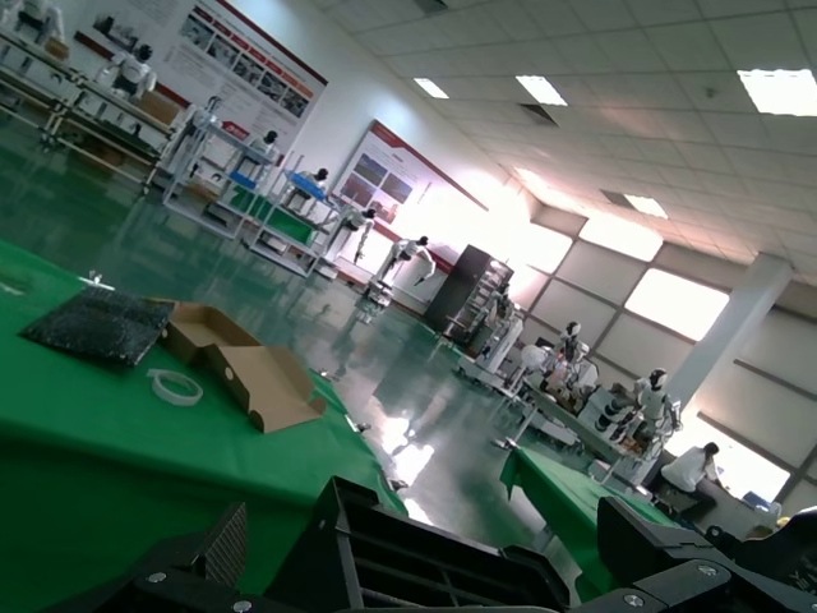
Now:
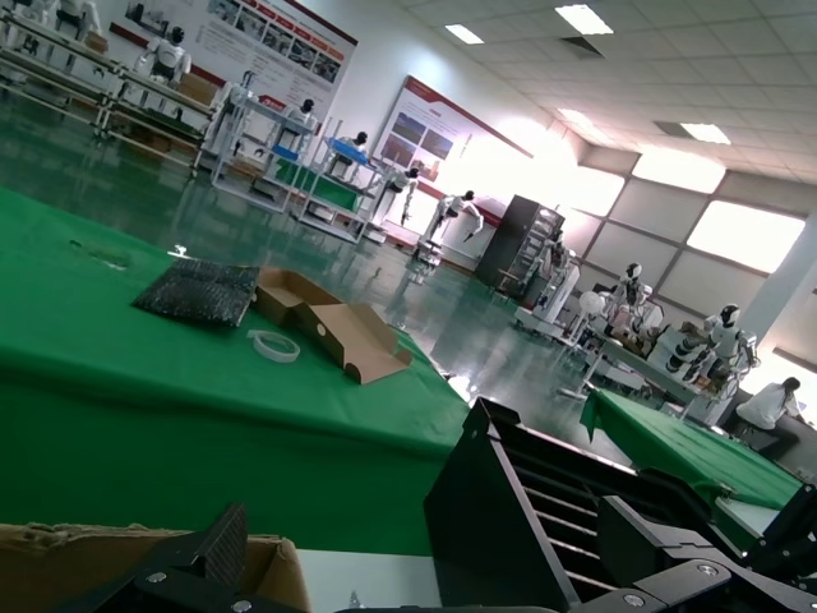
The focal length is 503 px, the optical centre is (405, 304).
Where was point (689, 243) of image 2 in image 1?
[627, 306]
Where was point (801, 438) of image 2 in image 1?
[718, 502]
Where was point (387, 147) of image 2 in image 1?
[347, 185]
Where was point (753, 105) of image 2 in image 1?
[688, 185]
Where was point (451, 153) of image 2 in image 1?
[409, 198]
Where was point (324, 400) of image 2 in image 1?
[217, 449]
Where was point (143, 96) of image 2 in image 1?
[101, 107]
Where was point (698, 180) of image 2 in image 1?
[638, 248]
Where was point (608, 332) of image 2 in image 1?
[543, 387]
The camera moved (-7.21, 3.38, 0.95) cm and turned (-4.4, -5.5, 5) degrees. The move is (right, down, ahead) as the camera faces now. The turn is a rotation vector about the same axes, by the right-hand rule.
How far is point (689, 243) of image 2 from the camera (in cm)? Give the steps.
Match in image 1: (627, 306)
Lens distortion: small
Without the rotation = (627, 306) rotated by (4.4, 5.5, -5) degrees = (686, 244)
Disparity in x = 686 - 689 = -3 px, too small to triangulate
Depth by eye ≈ 817.0 cm
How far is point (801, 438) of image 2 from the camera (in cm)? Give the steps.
Match in image 1: (718, 502)
Lens distortion: small
Without the rotation = (718, 502) rotated by (4.4, 5.5, -5) degrees = (796, 440)
Disparity in x = 796 - 801 = -5 px, too small to triangulate
Depth by eye ≈ 601.3 cm
